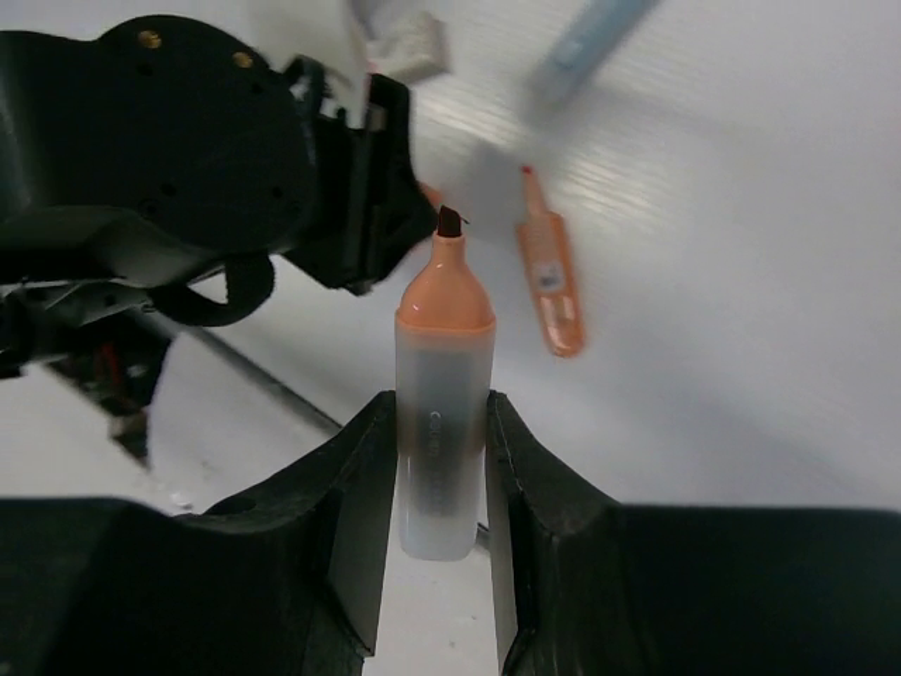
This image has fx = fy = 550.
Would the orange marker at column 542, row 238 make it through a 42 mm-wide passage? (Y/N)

Y

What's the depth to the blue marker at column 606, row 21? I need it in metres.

~0.297 m

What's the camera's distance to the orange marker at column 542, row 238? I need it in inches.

~12.5 in

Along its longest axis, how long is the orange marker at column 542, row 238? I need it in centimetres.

~11.4 cm

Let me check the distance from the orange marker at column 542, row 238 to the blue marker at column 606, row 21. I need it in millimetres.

~121 mm

